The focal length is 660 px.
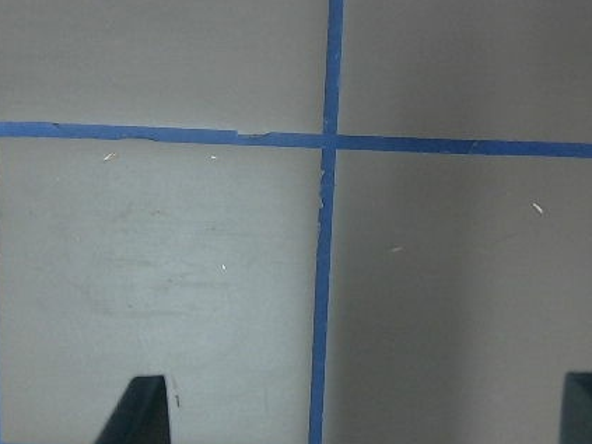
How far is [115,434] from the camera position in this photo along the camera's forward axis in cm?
11.8

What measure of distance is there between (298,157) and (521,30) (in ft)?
0.567

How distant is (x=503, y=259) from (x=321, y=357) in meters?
0.149

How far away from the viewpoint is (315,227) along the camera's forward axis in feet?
1.522

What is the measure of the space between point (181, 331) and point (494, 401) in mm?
236

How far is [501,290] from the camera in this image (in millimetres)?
464

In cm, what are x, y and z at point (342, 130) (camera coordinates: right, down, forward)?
(3.2, -6.3, 45.3)

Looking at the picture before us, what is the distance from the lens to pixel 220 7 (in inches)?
17.49

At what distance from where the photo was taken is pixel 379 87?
17.61 inches

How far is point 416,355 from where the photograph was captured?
474 millimetres

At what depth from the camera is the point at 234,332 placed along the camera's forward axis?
1.570 ft

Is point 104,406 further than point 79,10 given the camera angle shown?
Yes

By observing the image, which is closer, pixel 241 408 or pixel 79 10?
pixel 79 10

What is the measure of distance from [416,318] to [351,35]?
0.668ft

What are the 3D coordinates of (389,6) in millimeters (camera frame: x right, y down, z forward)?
(63, -145, 439)

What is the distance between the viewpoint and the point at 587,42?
0.436 metres

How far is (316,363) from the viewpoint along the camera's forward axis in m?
0.479

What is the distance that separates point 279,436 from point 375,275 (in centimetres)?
14.2

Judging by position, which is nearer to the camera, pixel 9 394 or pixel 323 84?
pixel 323 84

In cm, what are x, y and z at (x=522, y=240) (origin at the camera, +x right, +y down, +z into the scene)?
(16.0, 1.3, 45.8)

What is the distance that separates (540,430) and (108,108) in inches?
15.33
